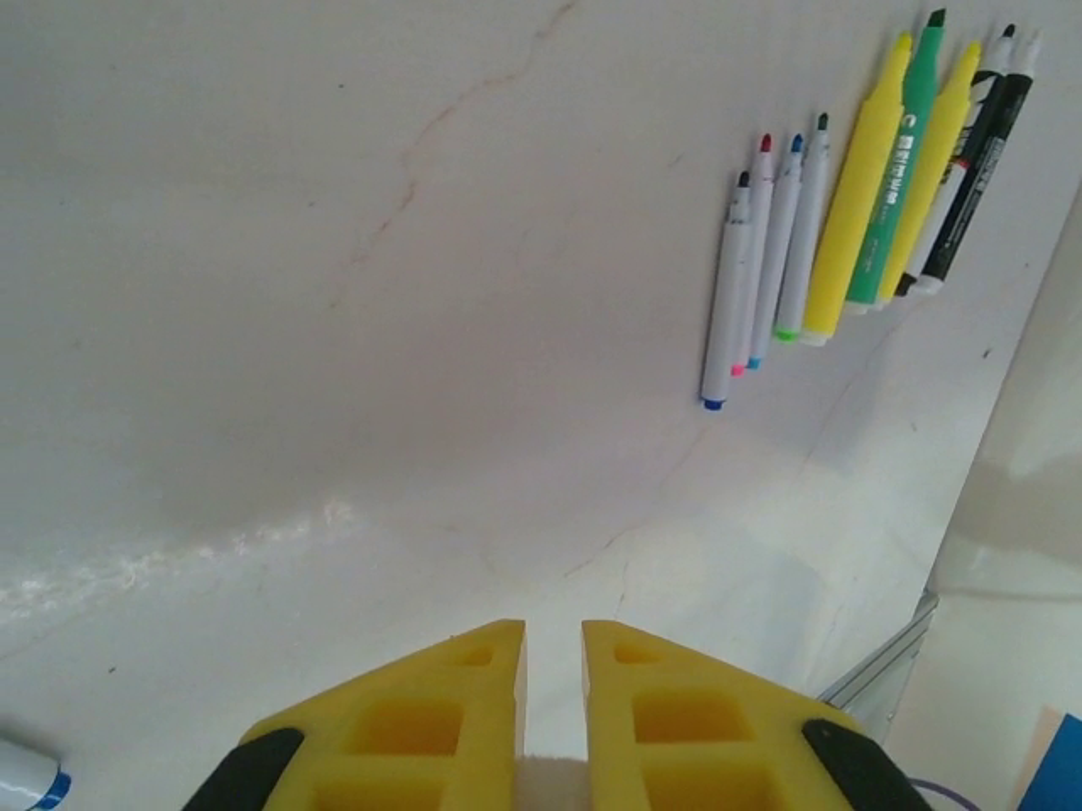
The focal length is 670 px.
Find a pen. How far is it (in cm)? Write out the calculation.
Location: (722, 342)
Opposite edges: (714, 408), (745, 172)
Size in the image = √((745 − 714)² + (408 − 172)²) = 238 px
Physical size ≈ 8.7 cm
Depth = focal length × physical size / size in the image = 670 × 8.7 / 238 = 24.5 cm
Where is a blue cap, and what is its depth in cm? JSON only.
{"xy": [61, 784], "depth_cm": 14.6}
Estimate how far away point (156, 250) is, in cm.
12.5
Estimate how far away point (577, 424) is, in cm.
22.0
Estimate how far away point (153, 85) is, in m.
0.12
